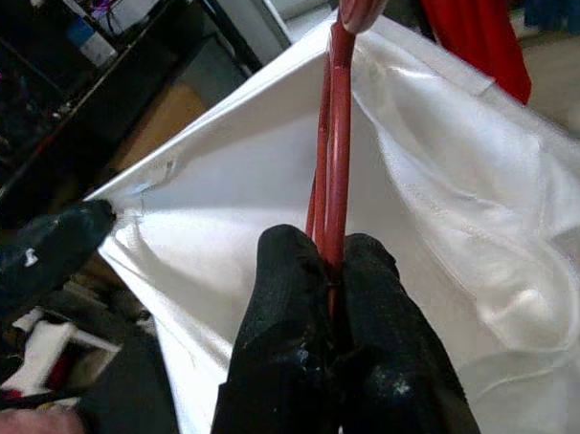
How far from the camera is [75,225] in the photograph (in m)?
0.201

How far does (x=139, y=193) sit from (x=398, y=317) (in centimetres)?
17.8

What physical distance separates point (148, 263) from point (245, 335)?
0.569ft

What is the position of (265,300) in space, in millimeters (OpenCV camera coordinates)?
(-4, 14, 66)

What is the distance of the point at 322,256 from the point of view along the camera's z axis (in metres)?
0.081

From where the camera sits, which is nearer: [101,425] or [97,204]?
[97,204]

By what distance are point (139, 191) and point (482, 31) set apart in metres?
0.708

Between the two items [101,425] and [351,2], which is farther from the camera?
[101,425]

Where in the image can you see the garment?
(455,185)

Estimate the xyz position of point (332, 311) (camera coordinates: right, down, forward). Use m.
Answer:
(0.008, 0.018, 0.073)

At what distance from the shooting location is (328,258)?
0.082 metres

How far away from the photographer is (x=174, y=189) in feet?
0.673

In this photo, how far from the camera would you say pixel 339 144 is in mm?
82

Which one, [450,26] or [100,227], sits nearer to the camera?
[100,227]

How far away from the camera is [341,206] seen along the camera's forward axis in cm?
8.1

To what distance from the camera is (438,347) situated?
62mm

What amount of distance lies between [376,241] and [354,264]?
11mm

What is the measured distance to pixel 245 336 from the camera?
2.46 inches
